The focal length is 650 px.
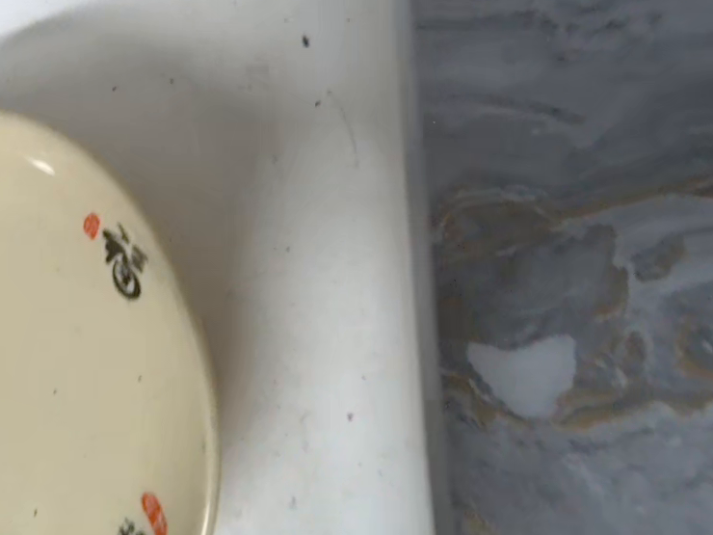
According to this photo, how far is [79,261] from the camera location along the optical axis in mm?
160

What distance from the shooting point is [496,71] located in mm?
174

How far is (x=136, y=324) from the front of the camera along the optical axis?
0.518 ft

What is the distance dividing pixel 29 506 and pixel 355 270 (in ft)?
0.38

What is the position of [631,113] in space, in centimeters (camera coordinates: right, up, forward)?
(5.3, 3.1, 17.2)

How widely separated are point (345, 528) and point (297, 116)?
101 mm

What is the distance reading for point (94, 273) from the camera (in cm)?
16.0

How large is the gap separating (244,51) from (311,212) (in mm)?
44

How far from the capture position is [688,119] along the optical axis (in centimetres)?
17.1

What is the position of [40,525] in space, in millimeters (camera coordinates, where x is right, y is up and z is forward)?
(-91, -74, 175)

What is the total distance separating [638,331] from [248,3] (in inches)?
4.54

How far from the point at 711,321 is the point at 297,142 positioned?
0.306ft

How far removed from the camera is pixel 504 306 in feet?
0.58

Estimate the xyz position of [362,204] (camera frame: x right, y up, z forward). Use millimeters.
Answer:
(0, 15, 176)

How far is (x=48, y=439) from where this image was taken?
17.3 cm

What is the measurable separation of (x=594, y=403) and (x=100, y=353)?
4.57 inches

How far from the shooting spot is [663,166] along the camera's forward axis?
17.2 centimetres

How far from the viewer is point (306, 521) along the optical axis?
0.591ft
